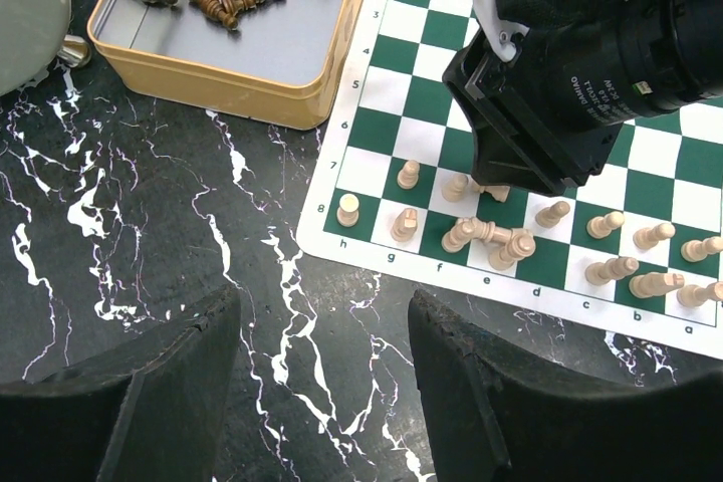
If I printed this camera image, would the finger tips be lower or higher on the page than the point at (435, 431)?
higher
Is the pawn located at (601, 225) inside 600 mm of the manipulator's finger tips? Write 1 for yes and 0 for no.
1
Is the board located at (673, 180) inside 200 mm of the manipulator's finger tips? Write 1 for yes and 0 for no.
0
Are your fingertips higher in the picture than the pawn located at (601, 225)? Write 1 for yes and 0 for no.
0
